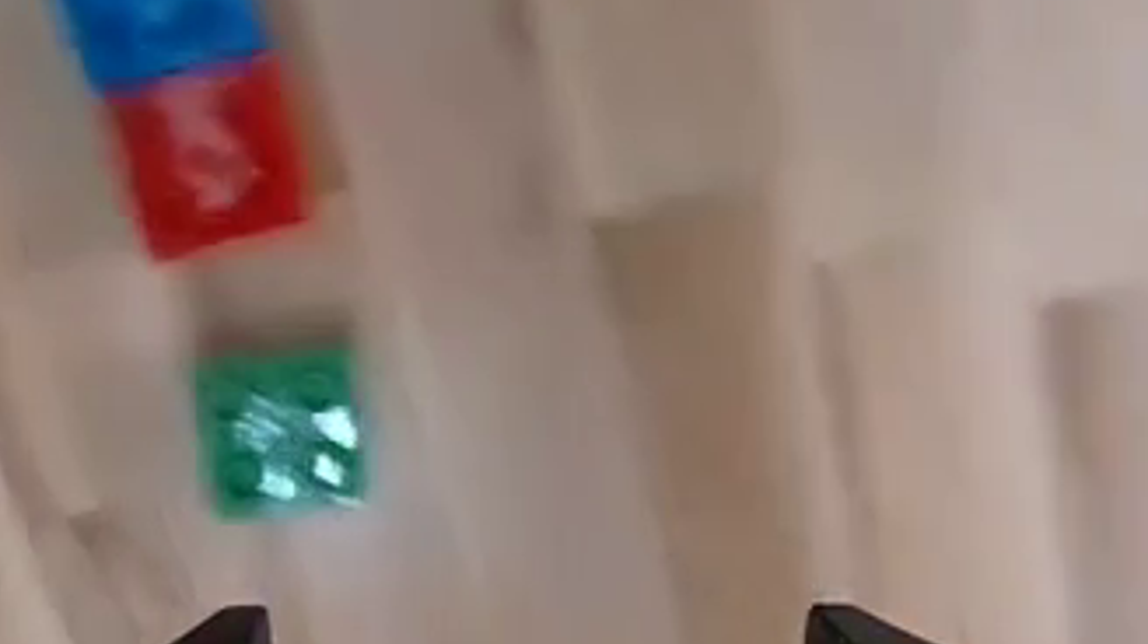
**Question:** Which is safer from a crop that removes the top part of the photo, the red block at (204, 134) or the small green block at (274, 400)?
A. the red block
B. the small green block
**Answer:** B

**Question:** If this image were displayed mirrored, would the red block at (204, 134) show up on the right or left half?
A. right
B. left
**Answer:** A

**Question:** Suppose the small green block at (274, 400) gets flicked horizontally so it leaves the picture as soon as possible. Does it go left or right?
A. right
B. left
**Answer:** B

